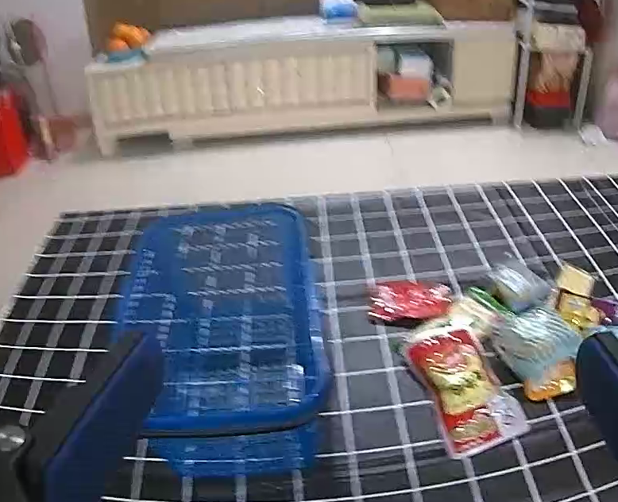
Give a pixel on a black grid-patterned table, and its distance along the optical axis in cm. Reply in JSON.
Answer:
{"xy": [438, 499], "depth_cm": 37.6}

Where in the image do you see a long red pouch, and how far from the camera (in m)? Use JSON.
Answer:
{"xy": [466, 388], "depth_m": 0.446}

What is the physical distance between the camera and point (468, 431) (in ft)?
1.376

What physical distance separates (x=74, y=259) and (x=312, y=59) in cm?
132.3

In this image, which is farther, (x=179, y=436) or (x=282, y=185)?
(x=282, y=185)

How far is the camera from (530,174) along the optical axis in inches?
62.38

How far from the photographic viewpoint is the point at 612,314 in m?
0.479

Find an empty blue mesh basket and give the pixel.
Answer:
[224, 324]

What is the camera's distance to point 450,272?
604mm

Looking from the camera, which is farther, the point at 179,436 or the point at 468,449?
the point at 468,449

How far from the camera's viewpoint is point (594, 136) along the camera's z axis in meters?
1.725

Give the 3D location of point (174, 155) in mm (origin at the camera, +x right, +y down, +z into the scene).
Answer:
(-548, -372, 1885)

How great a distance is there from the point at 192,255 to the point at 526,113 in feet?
5.795

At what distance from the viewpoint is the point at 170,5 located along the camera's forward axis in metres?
1.888

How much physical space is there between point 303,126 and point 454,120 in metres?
0.646

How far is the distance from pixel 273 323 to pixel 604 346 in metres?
0.487

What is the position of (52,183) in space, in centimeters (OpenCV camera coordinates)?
(-106.1, -24.0, 178.6)

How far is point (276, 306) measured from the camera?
1.928 ft

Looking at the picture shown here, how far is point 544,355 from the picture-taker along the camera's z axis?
449mm

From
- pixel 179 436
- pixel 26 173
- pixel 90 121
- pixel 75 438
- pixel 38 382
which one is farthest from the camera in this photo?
pixel 90 121
